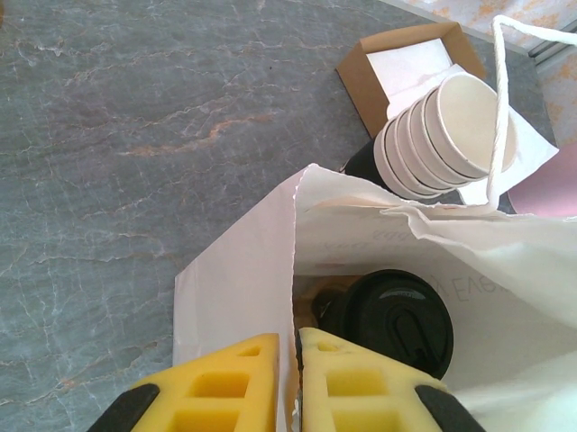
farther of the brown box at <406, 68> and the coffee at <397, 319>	the brown box
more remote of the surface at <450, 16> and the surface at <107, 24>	the surface at <450, 16>
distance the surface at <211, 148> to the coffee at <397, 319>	9.8 in
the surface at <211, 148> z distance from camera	14.8 in
